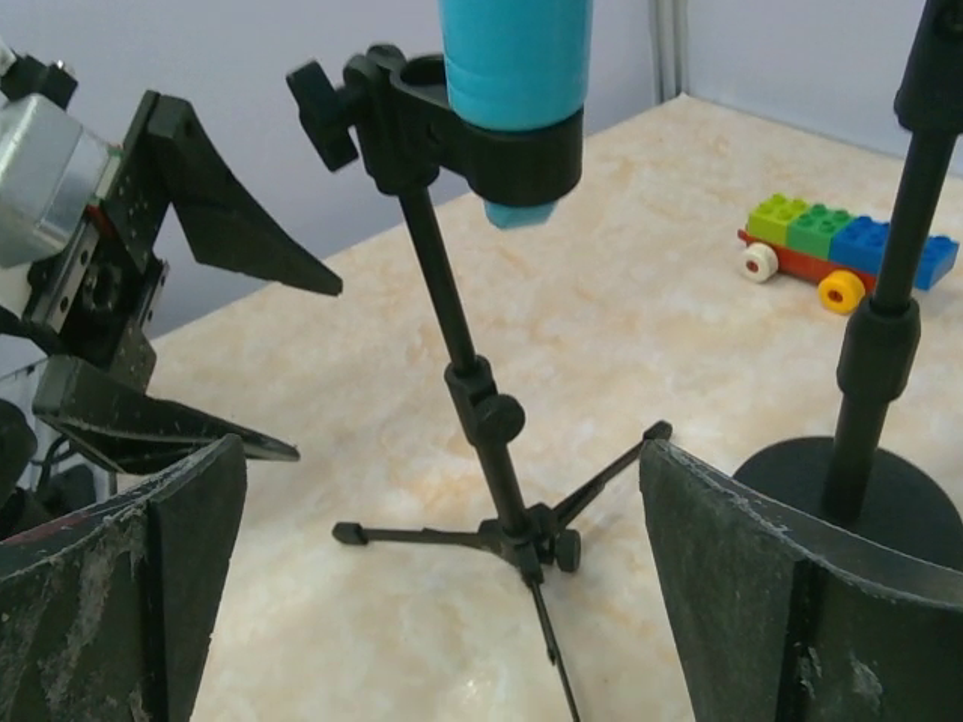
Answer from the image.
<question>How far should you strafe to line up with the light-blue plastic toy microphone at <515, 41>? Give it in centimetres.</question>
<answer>Right by 1.5 cm.</answer>
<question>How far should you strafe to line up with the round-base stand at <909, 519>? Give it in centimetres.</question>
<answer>Right by 22.2 cm.</answer>
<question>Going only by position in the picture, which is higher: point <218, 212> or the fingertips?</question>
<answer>Point <218, 212>.</answer>
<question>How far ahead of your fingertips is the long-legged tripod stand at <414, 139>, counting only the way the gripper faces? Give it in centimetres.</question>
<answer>8.2 cm.</answer>
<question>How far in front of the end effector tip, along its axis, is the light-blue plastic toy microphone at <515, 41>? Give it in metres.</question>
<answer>0.054 m.</answer>
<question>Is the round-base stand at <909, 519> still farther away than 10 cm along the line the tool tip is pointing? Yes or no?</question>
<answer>No.</answer>
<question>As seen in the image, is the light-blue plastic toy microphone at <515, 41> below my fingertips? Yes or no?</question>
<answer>No.</answer>
